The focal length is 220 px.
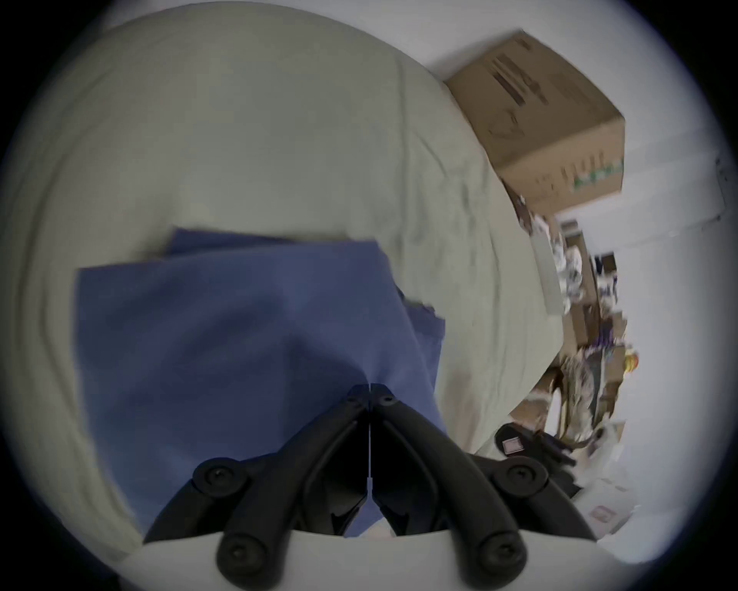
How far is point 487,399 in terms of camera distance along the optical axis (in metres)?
0.247

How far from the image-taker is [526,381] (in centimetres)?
35.2

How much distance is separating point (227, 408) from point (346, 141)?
0.246 metres

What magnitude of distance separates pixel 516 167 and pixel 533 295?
0.389 m

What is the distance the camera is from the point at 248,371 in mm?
105

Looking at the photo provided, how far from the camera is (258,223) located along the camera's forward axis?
0.129 metres

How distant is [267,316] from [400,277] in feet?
0.382

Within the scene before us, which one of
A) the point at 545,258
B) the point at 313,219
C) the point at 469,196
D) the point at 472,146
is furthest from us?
the point at 545,258

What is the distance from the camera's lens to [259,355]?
11.1 centimetres

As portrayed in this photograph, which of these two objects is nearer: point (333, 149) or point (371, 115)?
point (333, 149)

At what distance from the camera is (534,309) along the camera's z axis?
443 mm

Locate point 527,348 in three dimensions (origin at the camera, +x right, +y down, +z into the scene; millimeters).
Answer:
(329, 108, 371)

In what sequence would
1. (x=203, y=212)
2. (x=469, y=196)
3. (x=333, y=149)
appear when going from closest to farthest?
(x=203, y=212) → (x=333, y=149) → (x=469, y=196)

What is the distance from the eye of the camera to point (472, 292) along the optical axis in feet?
0.856

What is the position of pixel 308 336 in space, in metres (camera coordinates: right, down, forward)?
(-0.037, 0.024, 0.129)

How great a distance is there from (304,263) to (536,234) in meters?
0.746

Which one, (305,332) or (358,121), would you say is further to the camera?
(358,121)

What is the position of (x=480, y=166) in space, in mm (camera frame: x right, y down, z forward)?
(266, -310, 420)

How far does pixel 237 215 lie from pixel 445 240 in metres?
0.218

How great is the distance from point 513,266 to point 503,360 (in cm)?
21.3

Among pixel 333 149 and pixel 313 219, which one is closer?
pixel 313 219

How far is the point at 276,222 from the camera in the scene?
13.6 centimetres

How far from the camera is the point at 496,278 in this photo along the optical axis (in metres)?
0.317
